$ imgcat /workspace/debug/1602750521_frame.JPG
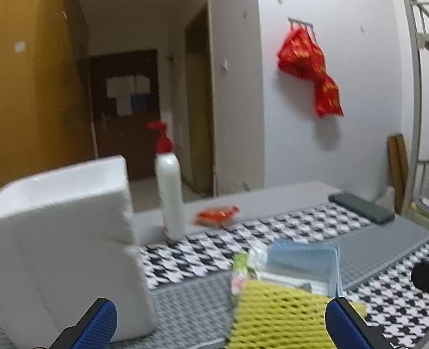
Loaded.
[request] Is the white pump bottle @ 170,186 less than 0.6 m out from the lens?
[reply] yes
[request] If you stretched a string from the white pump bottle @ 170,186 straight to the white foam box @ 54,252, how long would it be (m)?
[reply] 0.240 m
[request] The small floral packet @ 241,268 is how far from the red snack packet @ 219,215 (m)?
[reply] 0.189 m
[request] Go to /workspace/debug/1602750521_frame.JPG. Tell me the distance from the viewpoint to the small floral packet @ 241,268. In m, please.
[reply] 0.280 m
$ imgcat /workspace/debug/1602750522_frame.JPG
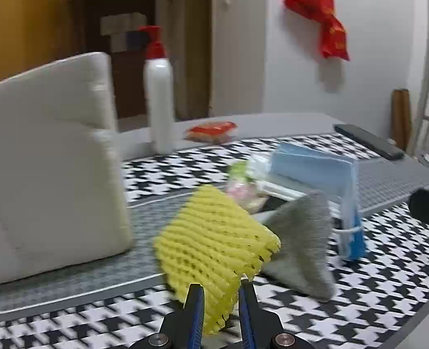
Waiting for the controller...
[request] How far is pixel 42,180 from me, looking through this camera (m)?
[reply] 0.146 m
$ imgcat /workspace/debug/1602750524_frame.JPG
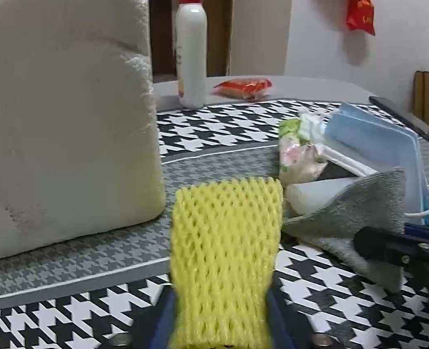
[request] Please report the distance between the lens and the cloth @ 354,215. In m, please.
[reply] 0.136 m
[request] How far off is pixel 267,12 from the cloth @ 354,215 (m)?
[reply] 1.580 m
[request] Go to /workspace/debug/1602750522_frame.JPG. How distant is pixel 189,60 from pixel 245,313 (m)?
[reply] 2.863 m
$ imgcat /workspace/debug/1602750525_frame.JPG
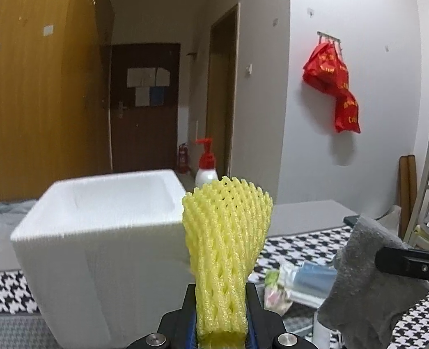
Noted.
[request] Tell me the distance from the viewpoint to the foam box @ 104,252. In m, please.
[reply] 0.192 m
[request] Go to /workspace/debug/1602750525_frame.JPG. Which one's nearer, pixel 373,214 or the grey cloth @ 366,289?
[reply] the grey cloth @ 366,289
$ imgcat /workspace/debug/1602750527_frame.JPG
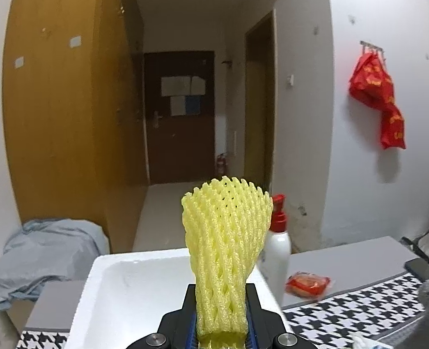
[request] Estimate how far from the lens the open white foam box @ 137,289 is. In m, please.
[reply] 0.266 m
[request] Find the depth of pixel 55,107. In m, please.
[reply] 1.118 m
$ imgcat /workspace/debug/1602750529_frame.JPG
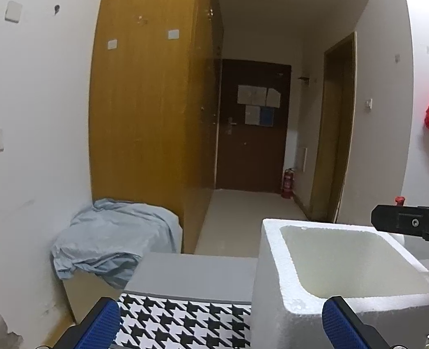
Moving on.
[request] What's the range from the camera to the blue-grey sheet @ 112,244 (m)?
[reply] 1.025 m
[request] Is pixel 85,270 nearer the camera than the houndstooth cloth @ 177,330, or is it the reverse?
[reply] the houndstooth cloth @ 177,330
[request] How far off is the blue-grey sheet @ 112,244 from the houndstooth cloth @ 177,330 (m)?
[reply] 0.831 m
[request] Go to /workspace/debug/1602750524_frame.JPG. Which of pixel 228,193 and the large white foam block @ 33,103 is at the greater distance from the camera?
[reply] pixel 228,193
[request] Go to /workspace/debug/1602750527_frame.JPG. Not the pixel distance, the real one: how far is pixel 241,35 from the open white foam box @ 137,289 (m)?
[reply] 3.135 m
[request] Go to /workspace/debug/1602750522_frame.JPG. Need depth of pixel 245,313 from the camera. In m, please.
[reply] 0.087 m
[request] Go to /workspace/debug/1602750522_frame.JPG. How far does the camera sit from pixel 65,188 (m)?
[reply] 0.155 m
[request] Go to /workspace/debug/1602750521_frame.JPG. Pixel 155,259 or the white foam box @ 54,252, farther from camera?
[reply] pixel 155,259
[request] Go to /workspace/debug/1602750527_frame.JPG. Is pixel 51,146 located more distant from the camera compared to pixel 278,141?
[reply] no
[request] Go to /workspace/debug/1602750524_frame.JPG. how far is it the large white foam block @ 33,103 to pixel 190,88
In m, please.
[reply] 0.240 m
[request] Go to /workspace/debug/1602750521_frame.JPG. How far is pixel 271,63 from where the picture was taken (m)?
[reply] 1.383 m
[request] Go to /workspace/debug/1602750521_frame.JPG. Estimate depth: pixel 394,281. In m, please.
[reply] 0.263 m
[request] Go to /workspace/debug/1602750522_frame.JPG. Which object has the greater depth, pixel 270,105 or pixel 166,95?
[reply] pixel 270,105
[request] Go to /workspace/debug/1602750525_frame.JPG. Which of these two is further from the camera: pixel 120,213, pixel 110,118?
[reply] pixel 110,118
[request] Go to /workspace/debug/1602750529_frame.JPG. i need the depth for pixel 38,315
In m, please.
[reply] 0.823 m
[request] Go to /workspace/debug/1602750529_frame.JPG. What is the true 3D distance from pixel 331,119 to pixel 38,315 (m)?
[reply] 3.021 m
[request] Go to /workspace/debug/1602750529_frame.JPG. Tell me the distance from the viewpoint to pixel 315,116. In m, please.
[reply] 2.846 m
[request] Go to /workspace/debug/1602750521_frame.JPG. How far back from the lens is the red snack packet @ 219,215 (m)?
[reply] 0.464 m
